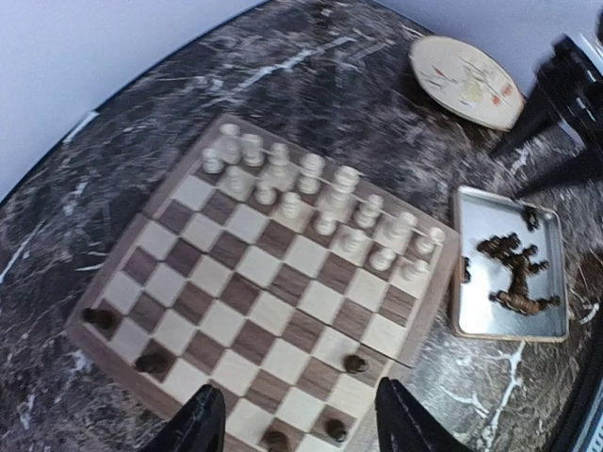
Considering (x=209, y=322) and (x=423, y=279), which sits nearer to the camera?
(x=209, y=322)

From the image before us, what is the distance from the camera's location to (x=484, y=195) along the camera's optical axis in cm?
33.4

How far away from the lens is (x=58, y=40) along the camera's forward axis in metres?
0.272

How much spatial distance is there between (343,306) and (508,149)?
0.612 feet

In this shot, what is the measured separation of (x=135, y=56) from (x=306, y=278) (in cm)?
39.6

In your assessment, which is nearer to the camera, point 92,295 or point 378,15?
point 92,295

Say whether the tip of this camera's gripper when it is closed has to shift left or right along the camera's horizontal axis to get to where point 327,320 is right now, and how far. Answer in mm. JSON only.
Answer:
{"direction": "right", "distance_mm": 26}

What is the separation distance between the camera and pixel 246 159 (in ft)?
1.012

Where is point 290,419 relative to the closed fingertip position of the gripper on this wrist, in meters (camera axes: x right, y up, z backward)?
(-0.005, -0.101, -0.138)

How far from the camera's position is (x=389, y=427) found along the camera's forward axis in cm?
7.8

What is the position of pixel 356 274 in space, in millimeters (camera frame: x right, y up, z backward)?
(55, -41, -279)

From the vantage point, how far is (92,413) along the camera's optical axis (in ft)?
0.774

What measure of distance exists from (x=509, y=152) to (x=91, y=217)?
40.9 cm

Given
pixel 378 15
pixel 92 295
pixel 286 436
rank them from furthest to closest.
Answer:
pixel 378 15
pixel 92 295
pixel 286 436

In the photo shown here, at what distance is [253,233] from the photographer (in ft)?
0.945

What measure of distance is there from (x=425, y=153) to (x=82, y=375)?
1.483 feet

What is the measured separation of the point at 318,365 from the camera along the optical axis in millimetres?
248

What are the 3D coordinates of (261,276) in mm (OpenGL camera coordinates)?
(-27, -42, -273)

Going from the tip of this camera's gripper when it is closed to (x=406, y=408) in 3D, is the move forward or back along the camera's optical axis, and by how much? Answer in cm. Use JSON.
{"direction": "back", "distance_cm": 2.2}

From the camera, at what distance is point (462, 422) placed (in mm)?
251

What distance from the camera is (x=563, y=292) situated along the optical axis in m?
0.295

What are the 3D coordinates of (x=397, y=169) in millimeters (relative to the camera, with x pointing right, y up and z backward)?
(118, 66, -353)

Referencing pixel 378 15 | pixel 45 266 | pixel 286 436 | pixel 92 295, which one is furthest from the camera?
pixel 378 15

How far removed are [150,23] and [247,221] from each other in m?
0.338

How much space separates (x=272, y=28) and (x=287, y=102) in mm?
171

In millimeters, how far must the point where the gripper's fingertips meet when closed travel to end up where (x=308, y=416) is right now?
171

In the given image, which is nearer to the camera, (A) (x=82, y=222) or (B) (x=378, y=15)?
(A) (x=82, y=222)
